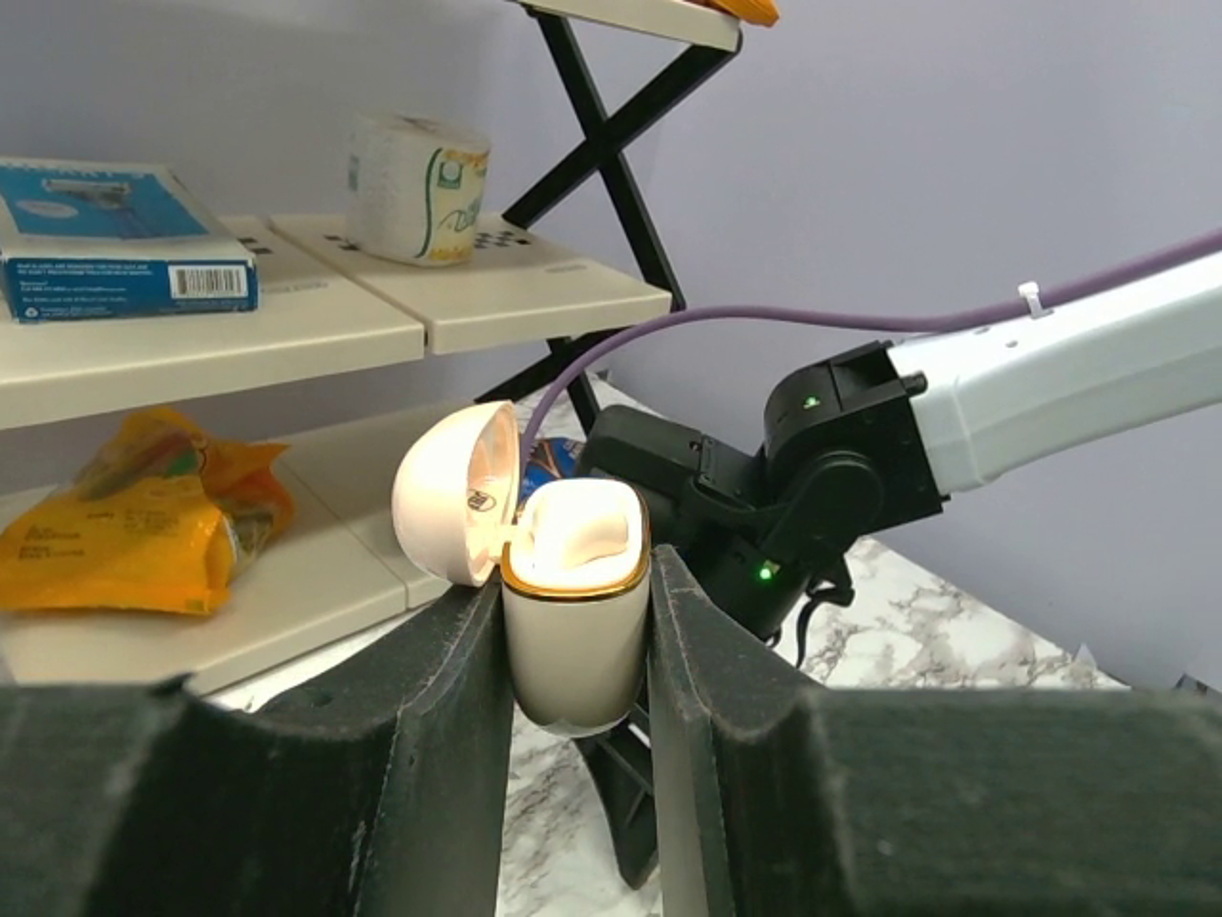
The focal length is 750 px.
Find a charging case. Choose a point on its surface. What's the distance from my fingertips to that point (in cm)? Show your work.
Where the fingertips would meet: pixel (584, 562), depth: about 14.9 cm
Charging case: pixel (569, 554), depth: about 10.8 cm
Ahead = object depth - fingertip depth = 10.8 - 14.9 = -4.1 cm
Right of the fingertips: about 0.0 cm
Down from the fingertips: about -0.6 cm
Total distance = sqrt(ahead^2 + right^2 + down^2) = sqrt((-4.1)^2 + 0.0^2 + (-0.6)^2) = 4.1 cm
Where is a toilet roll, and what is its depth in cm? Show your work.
Position in the image: (417, 170)
Edge pixels: (348, 180), (480, 202)
Span in pixels = sqrt((480 - 348)^2 + (202 - 180)^2) = 134 px
Physical span: about 9.8 cm
Depth = focal length * physical span / span in pixels = 750 * 9.8 / 134 = 54.9 cm
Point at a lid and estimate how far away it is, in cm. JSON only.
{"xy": [455, 482], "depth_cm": 10.2}
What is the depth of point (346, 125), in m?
0.649
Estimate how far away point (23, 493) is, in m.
0.552
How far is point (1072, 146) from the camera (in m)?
0.641
